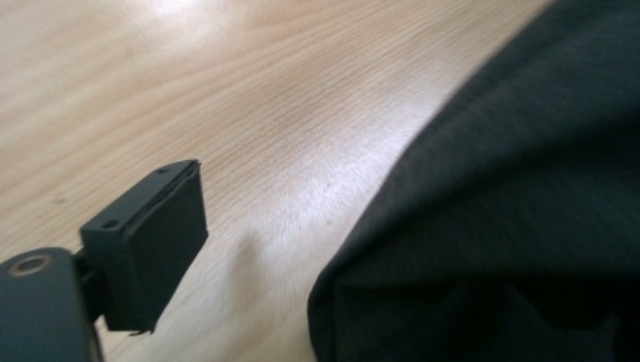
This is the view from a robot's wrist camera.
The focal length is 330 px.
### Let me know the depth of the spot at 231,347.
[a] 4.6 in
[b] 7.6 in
[a] 4.6 in

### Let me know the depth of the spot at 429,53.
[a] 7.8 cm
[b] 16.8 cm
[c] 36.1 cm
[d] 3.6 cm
[b] 16.8 cm

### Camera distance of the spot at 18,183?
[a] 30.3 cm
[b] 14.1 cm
[b] 14.1 cm

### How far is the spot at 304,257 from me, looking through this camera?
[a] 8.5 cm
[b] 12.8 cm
[b] 12.8 cm

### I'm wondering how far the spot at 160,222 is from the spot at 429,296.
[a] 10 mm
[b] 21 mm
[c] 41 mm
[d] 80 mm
[d] 80 mm

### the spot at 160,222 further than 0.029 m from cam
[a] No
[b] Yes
[b] Yes

